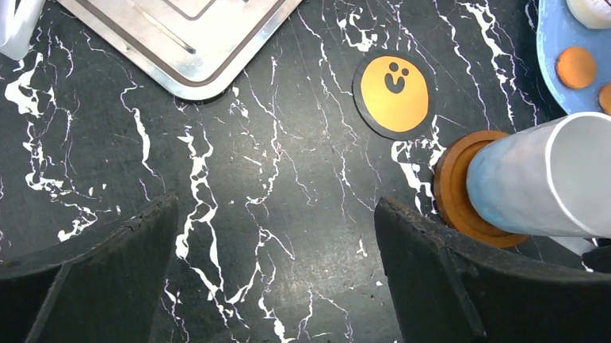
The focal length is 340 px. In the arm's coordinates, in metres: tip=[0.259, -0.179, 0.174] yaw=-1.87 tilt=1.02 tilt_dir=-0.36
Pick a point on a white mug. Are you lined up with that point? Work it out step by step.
White mug: at (544, 175)
Where the gripper would land, going straight down: (260, 206)
Offset right in the picture ≈ 0.189 m
Offset up in the picture ≈ 0.019 m
Picture right, in the arm's axes = (cos(yaw), sin(yaw)) = (cos(-1.87), sin(-1.87)) = (-0.295, -0.956)
Picture up, in the arm's axes = (-sin(yaw), cos(yaw)) = (0.956, -0.295)
Move = offset right × picture right + offset up × picture up = 0.189 × (-0.295, -0.956) + 0.019 × (0.956, -0.295) = (-0.038, -0.186) m
New position = tip + move = (0.259, -0.179) + (-0.038, -0.186) = (0.221, -0.365) m
Distance to move = √((-0.038)² + (-0.186)²) = 0.190 m
Lined up (within 0.02 m)? 0.190 ≥ 0.02, so no
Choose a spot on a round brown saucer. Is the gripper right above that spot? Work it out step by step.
Round brown saucer: at (463, 219)
Where the gripper would land, going straight down: (260, 206)
Offset right in the picture ≈ 0.184 m
Offset up in the picture ≈ -0.011 m
Picture right, in the arm's axes = (cos(yaw), sin(yaw)) = (cos(-1.87), sin(-1.87)) = (-0.295, -0.956)
Picture up, in the arm's axes = (-sin(yaw), cos(yaw)) = (0.956, -0.295)
Move = offset right × picture right + offset up × picture up = 0.184 × (-0.295, -0.956) + (-0.011) × (0.956, -0.295) = (-0.065, -0.173) m
New position = tip + move = (0.259, -0.179) + (-0.065, -0.173) = (0.194, -0.352) m
Distance to move = √((-0.065)² + (-0.173)²) = 0.185 m
Lined up (within 0.02 m)? 0.185 ≥ 0.02, so no
